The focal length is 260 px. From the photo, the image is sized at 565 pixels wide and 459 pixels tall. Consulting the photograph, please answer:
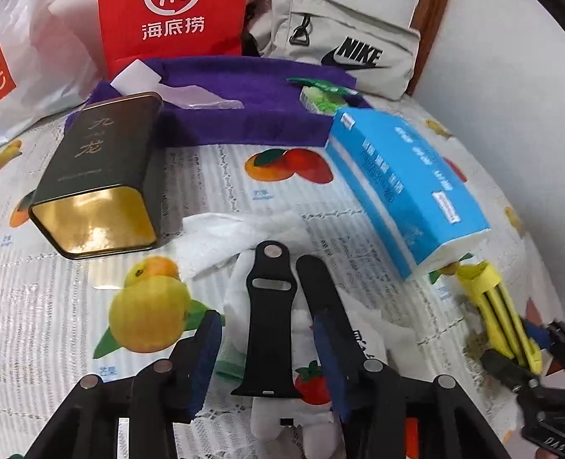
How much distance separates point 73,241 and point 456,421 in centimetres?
21.2

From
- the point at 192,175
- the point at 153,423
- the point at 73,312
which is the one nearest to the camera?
the point at 153,423

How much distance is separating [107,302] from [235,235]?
0.311 feet

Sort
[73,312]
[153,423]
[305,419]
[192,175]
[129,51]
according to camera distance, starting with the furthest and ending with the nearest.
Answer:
[129,51] → [192,175] → [73,312] → [305,419] → [153,423]

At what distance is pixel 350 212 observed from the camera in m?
0.215

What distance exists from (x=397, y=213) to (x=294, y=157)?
116 mm

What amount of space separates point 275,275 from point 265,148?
5.86 inches

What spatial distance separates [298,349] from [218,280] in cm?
6.8

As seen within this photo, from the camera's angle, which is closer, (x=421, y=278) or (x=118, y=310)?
(x=118, y=310)

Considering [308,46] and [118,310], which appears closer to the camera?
[118,310]

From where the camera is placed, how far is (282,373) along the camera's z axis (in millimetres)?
106

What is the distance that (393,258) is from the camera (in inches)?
7.43

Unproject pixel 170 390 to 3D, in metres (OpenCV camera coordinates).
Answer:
(-0.033, 0.048, 0.060)

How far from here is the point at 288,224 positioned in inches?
6.70

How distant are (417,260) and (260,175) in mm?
145

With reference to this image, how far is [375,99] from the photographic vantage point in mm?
419

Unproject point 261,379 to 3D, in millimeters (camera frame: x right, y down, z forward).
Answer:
(-9, 68, 103)

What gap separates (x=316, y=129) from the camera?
243 millimetres

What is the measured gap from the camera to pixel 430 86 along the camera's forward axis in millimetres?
559

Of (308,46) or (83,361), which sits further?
(308,46)

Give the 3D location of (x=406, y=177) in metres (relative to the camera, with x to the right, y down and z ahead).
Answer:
(0.090, -0.039, 0.168)

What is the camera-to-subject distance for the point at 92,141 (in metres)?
0.126

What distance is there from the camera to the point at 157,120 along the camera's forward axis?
16.3 cm
